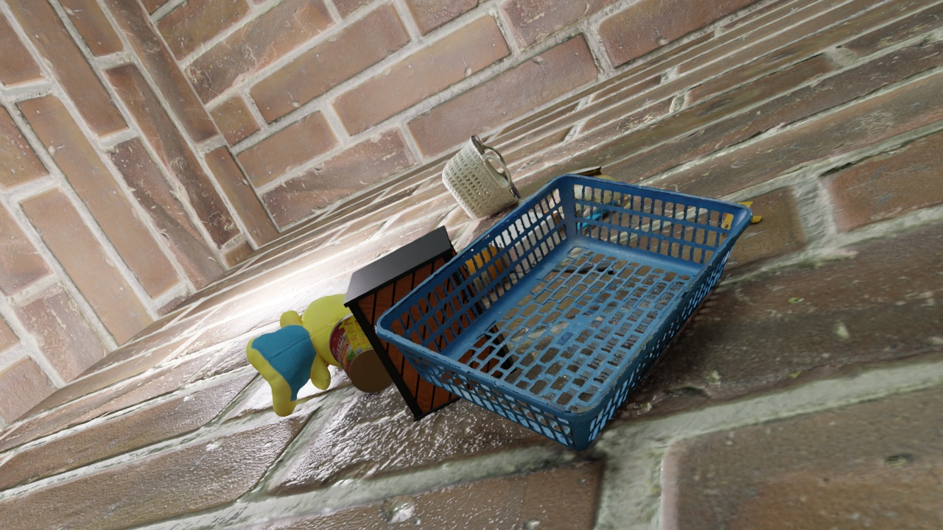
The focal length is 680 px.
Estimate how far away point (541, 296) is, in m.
0.68
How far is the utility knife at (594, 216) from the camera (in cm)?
117.9
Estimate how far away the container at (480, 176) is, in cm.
165.9
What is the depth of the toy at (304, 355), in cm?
108.5
